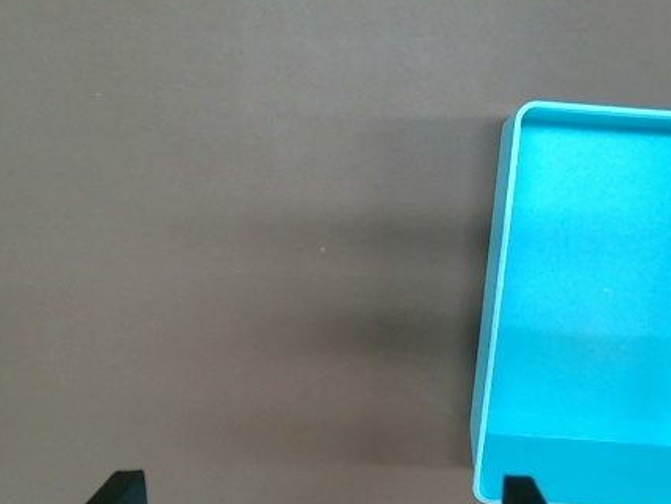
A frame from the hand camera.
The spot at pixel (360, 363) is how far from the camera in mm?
572 mm

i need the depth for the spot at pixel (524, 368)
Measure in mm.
558 mm

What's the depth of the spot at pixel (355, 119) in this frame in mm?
526 mm

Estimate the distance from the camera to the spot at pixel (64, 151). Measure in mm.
555 mm

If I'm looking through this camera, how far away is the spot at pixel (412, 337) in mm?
562 mm

